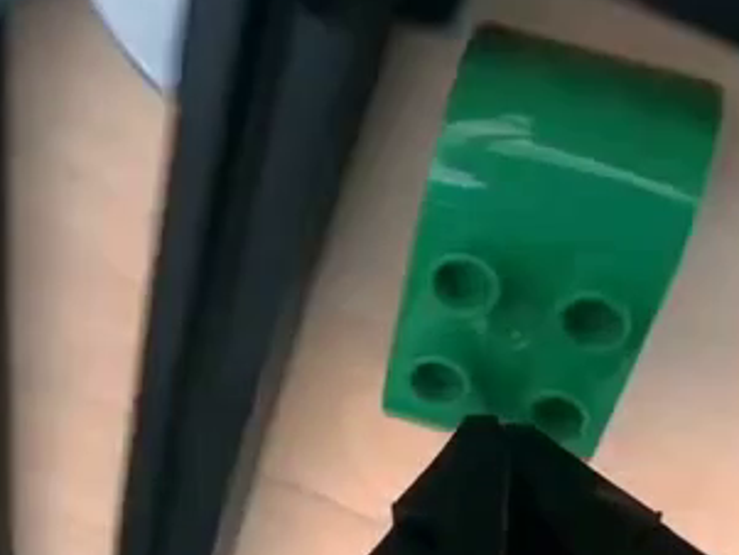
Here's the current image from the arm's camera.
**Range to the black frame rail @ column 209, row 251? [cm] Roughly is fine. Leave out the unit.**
11

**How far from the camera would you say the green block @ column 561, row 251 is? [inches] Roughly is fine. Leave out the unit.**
4

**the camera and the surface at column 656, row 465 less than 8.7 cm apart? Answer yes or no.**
No.

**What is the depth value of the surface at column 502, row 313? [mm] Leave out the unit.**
105

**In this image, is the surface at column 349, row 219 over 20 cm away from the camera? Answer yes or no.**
No.

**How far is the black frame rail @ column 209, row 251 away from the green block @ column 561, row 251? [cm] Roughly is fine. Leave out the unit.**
5

